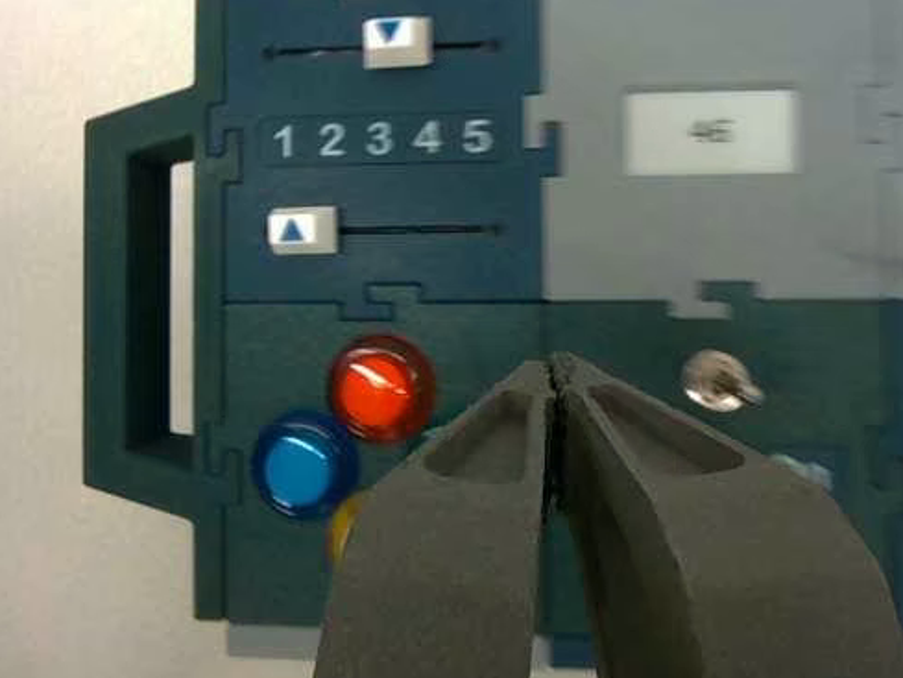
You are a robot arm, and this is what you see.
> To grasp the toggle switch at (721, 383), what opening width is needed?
2.0 cm
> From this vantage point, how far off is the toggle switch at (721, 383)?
22.6 cm
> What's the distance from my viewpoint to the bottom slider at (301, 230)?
22.8 cm
